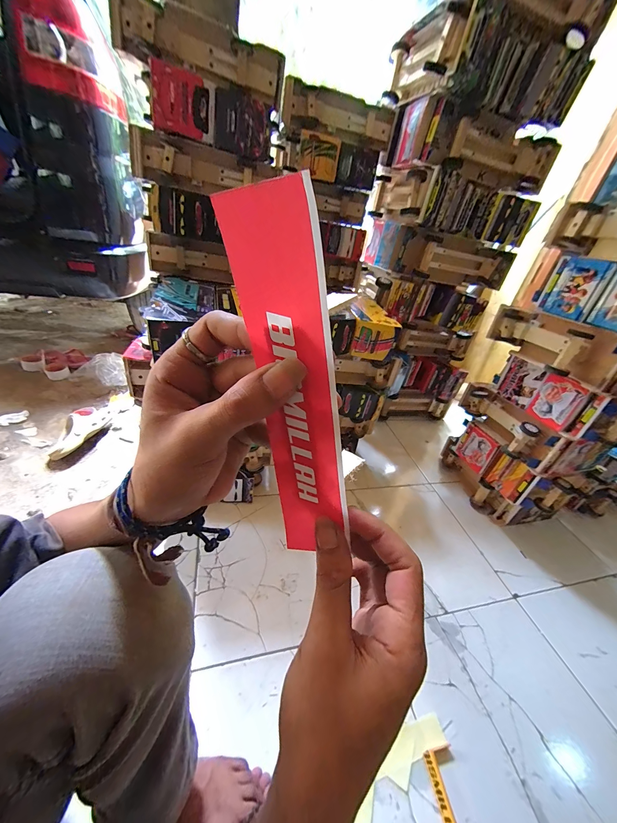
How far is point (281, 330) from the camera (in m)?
0.149
